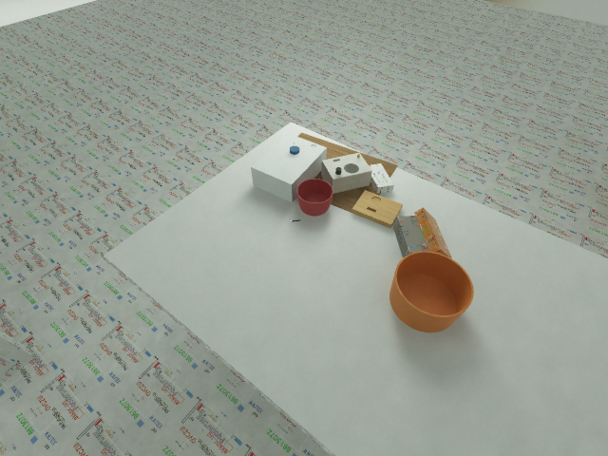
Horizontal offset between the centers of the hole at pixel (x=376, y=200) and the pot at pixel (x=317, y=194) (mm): 183
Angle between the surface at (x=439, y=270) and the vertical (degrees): 4
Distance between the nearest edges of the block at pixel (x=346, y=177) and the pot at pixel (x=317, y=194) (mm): 22
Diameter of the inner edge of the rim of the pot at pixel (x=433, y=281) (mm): 159
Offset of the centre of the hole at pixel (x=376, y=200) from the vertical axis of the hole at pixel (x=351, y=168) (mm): 116
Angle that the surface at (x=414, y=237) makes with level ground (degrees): 0
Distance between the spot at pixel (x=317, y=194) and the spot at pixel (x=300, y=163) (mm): 105
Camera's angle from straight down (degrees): 41
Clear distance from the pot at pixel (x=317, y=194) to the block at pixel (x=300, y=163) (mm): 11
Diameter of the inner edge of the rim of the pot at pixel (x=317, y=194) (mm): 99
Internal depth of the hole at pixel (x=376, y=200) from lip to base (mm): 4
